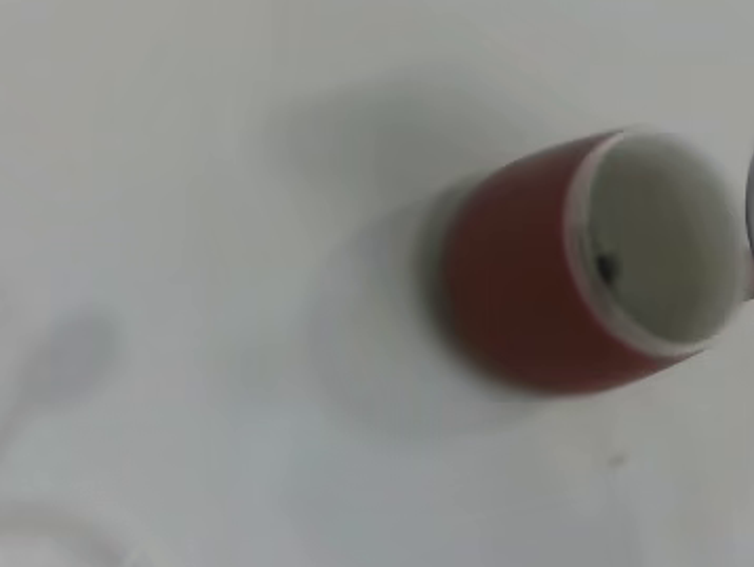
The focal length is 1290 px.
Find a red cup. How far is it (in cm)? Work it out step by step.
Location: (597, 264)
Endpoints: (453, 330), (729, 198)
Apparent size = sqrt((729 - 453)^2 + (330 - 198)^2) = 306 px
True size ≈ 10.9 cm
Distance from the camera = focal length * true size / apparent size = 1290 * 10.9 / 306 = 46.0 cm
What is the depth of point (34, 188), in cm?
41.5
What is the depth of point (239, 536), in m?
0.43
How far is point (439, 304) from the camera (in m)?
0.49
